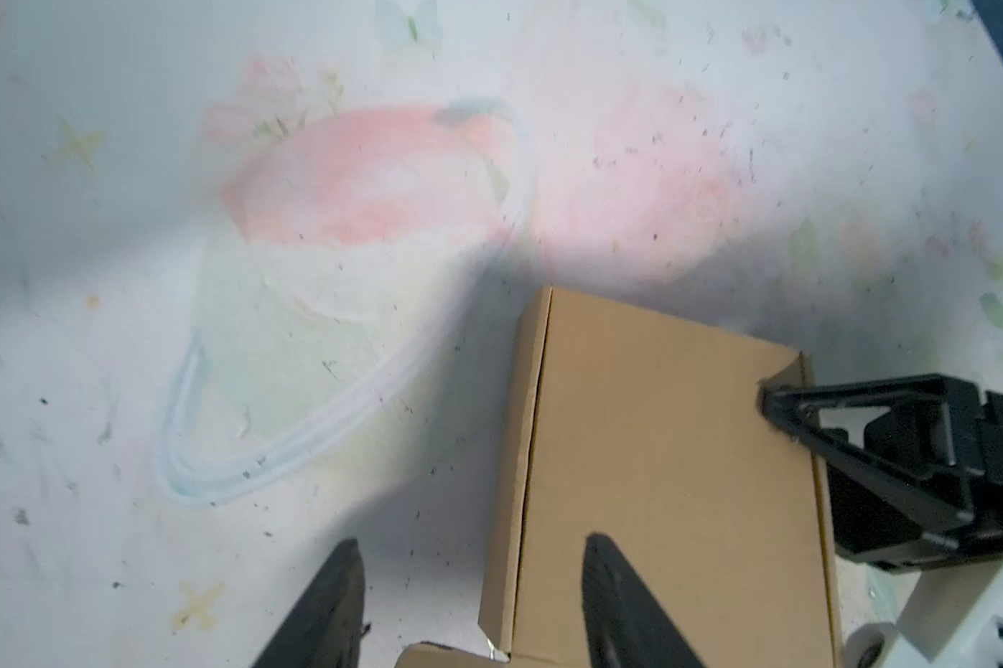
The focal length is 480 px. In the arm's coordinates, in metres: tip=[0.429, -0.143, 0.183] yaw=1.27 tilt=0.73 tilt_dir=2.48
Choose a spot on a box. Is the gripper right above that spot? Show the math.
Box: at (673, 464)
Where the gripper would land: (376, 440)
Offset right in the picture ≈ 0.135 m
Offset up in the picture ≈ -0.009 m
Picture right, in the arm's axes = (cos(yaw), sin(yaw)) = (cos(1.27), sin(1.27)) = (0.296, 0.955)
Picture up, in the arm's axes = (-sin(yaw), cos(yaw)) = (-0.955, 0.296)
Move = offset right · picture right + offset up · picture up = 0.135 · (0.296, 0.955) + (-0.009) · (-0.955, 0.296) = (0.049, 0.126) m
Target = tip + move = (0.429, -0.143) + (0.049, 0.126) = (0.478, -0.017) m
Length of the move = √(0.049² + 0.126²) = 0.135 m
Lined up (within 0.02 m)? 0.135 ≥ 0.02, so no
